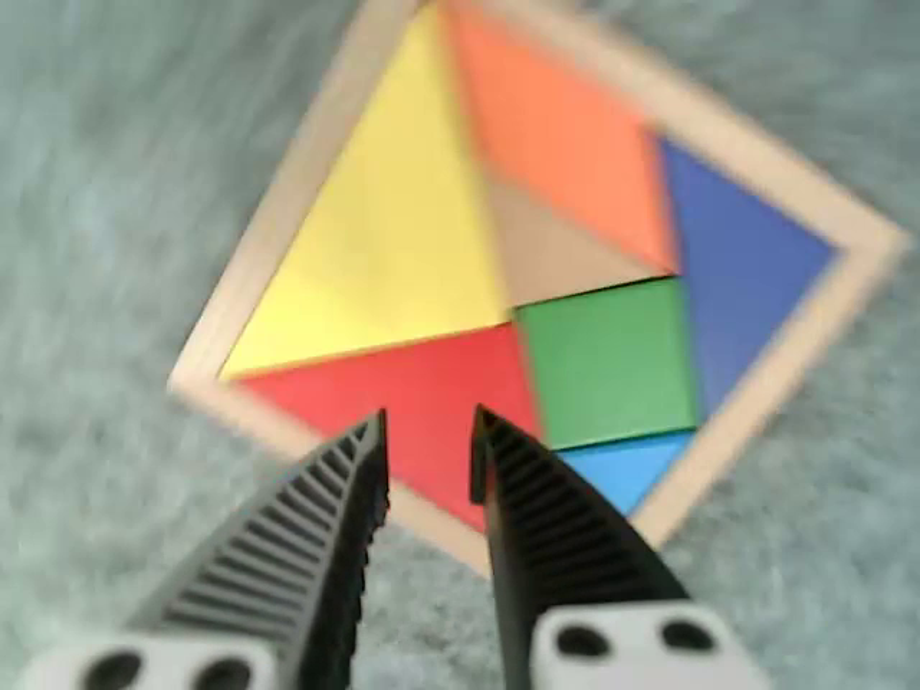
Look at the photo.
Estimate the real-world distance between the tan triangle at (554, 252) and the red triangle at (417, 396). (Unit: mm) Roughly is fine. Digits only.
44
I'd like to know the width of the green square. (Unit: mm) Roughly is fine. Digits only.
34
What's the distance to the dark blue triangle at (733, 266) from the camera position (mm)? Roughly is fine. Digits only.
136
